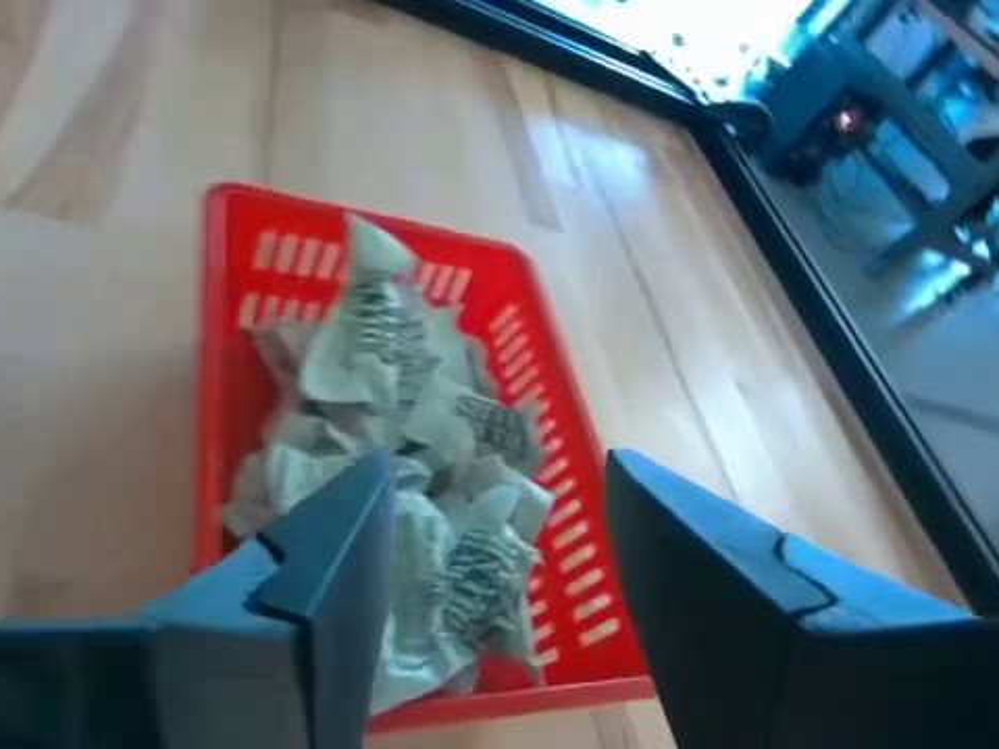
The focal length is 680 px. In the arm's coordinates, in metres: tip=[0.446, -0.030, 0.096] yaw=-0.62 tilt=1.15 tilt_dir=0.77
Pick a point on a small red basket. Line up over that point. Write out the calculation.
Small red basket: at (273, 271)
Going straight down, the gripper lands at: (414, 609)
Offset right in the image: about -0.047 m
Offset up in the image: about 0.113 m
Image right, in the arm's axes = (cos(yaw), sin(yaw)) = (cos(-0.62), sin(-0.62)) = (0.814, -0.581)
Image up, in the arm's axes = (-sin(yaw), cos(yaw)) = (0.581, 0.814)
Move = offset right * image right + offset up * image up = -0.047 * (0.814, -0.581) + 0.113 * (0.581, 0.814) = (0.027, 0.119) m
Target = tip + move = (0.446, -0.030) + (0.027, 0.119) = (0.473, 0.089) m
Distance to move = sqrt(0.027^2 + 0.119^2) = 0.122 m
Lined up before the move (within 0.02 m)? 0.122 >= 0.02, so no
